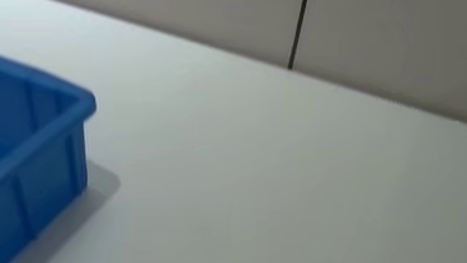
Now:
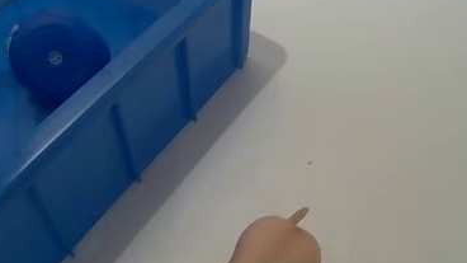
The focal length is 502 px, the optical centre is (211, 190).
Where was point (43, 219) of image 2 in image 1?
out of view
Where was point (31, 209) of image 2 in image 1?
out of view
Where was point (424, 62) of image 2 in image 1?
[228, 187]
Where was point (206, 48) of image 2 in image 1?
[42, 183]
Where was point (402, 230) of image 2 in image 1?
out of view
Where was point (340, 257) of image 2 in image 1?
out of view
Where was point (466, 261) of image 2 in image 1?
out of view
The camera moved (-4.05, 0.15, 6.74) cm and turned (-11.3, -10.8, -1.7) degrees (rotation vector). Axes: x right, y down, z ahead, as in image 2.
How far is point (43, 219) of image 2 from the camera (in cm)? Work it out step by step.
Same point in image 1: out of view, so can't triangulate
Depth by eye ≈ 18.9 cm
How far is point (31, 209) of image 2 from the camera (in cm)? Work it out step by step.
Same point in image 1: out of view, so can't triangulate
Depth by eye ≈ 17.9 cm
